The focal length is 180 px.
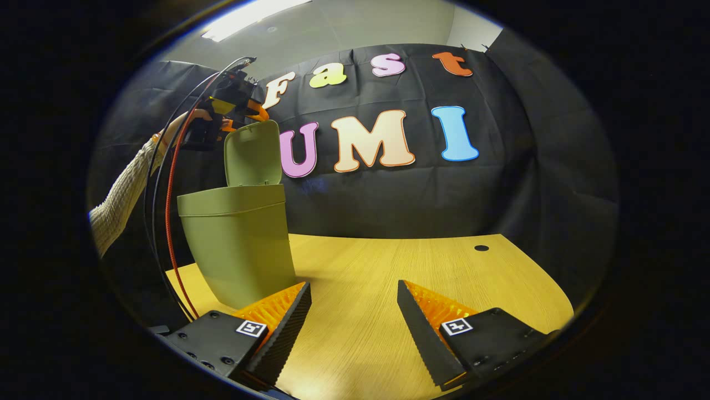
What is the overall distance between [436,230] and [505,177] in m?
0.447

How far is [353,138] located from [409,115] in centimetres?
30.6

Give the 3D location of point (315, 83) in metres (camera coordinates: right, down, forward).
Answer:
(-0.272, -0.904, 0.861)

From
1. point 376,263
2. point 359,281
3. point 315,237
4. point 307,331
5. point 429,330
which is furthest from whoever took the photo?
point 315,237

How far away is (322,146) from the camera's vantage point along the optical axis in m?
0.880

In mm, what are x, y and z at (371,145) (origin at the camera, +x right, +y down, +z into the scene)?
(65, -318, 787)

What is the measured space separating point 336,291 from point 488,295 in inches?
15.54

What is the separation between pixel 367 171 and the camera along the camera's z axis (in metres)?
0.814

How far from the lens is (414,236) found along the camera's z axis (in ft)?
2.586

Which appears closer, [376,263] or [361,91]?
[376,263]

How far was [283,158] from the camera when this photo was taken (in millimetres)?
974

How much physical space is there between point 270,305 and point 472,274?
52.2 cm

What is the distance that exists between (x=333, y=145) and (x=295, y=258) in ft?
2.085

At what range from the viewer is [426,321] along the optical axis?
78 millimetres

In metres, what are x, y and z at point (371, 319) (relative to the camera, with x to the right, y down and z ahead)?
(0.030, 0.268, 0.292)

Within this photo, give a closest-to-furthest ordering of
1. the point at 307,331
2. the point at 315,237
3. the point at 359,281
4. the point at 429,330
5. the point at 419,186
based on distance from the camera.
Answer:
the point at 429,330, the point at 307,331, the point at 359,281, the point at 419,186, the point at 315,237

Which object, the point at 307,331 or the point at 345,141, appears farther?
the point at 345,141

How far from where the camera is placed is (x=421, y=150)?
2.310 feet

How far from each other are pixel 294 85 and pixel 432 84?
92.1cm

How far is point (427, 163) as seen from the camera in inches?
27.71

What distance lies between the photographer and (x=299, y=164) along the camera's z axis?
0.940 meters

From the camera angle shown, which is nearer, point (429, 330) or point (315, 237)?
point (429, 330)

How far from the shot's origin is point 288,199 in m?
1.011
